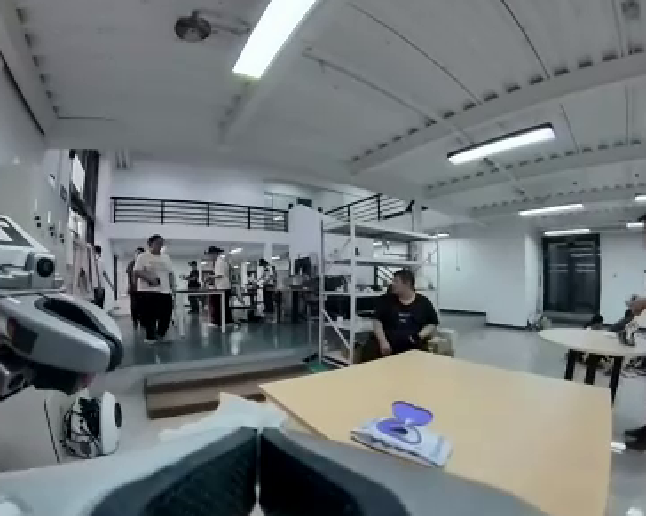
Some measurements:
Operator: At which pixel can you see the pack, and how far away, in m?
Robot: column 405, row 438, 0.5 m
